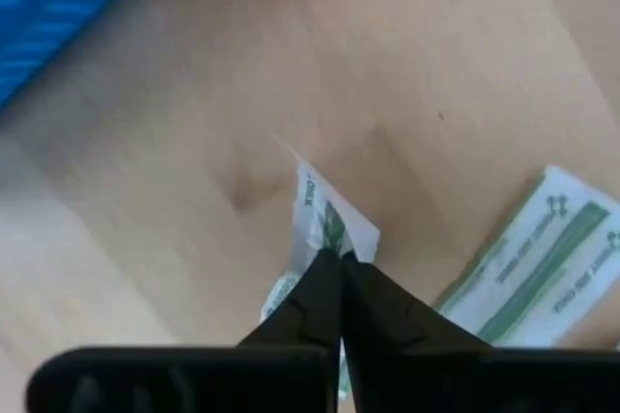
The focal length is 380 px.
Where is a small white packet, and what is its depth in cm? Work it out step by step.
Pixel: (545, 272)
Edge pixels: (503, 231), (592, 305)
Span in the image = sqrt((592 - 503)^2 + (305 - 231)^2) = 116 px
True span ≈ 3.3 cm
Depth = focal length * true span / span in the image = 380 * 3.3 / 116 = 10.8 cm
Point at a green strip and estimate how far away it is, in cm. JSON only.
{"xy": [592, 214], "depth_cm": 9.9}
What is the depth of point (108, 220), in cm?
12.1
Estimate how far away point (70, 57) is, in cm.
10.9
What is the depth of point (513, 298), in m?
0.11
